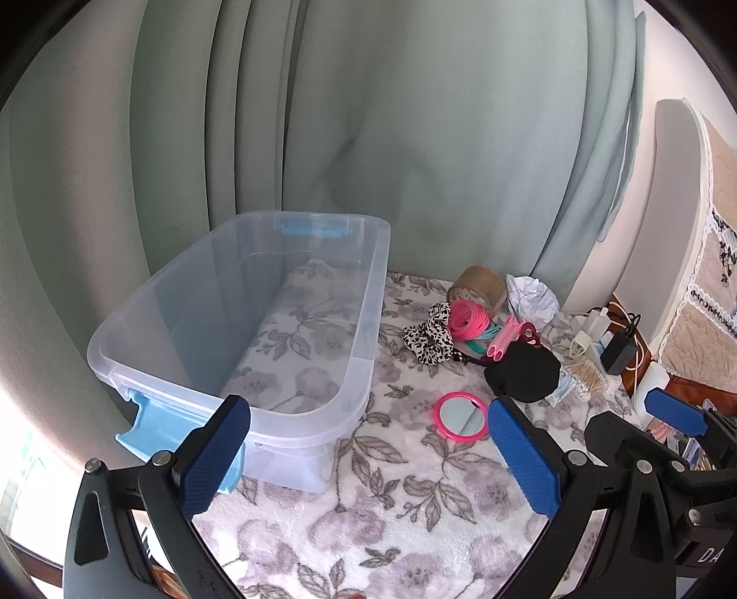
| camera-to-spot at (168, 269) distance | 8.4 in |
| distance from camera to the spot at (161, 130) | 7.7 in |
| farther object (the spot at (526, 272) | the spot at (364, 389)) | the spot at (526, 272) |
